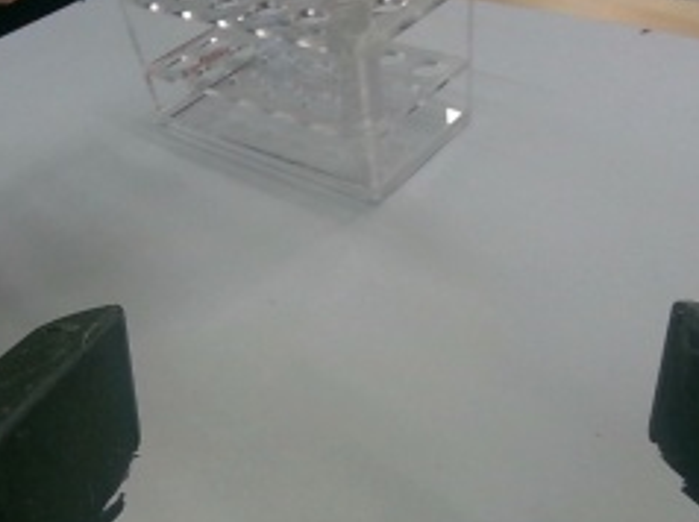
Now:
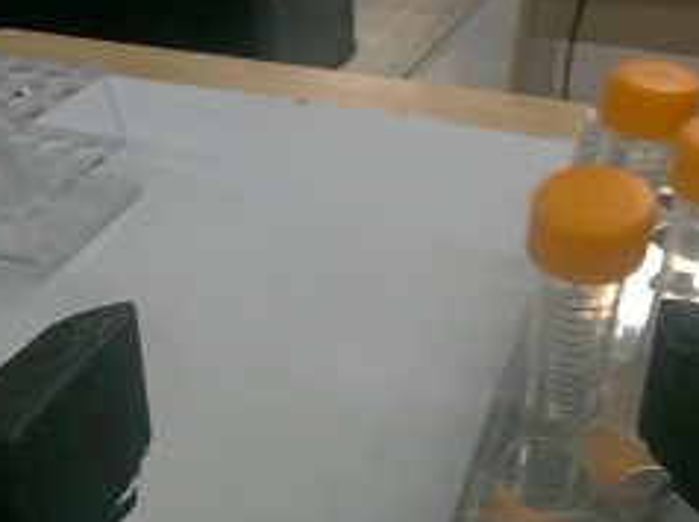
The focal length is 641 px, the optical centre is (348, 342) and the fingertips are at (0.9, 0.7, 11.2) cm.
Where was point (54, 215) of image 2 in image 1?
[386, 138]
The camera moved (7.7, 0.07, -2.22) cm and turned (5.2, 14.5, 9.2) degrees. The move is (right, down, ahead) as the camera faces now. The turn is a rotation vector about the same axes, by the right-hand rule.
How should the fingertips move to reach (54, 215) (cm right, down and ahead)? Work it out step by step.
Same point in image 1: (386, 138)
Lens distortion: small
Without the rotation = (386, 138) rotated by (-5.2, -14.5, -9.2) degrees = (195, 206)
Shift in x = 195 - 54 = 141 px
Pixels from centre = 195 - 348 = -153 px
Depth = (focal length * move right - pixels from centre * move ahead) / shift = (641 * 7.7 - (-153) * (-2.22)) / 141 = (4935.7 - 339.66) / 141 = 4596.04 / 141 = 32.6 cm
Right of the camera ~ -15.1 cm
Down from the camera ~ -6.5 cm
From the fingertips = (right, down, depth) - fingertips = (-15.1, -6.5, 32.6) - (0.9, 0.7, 11.2) = (-16.0, -7.2, 21.4) cm
Between the fingers? no
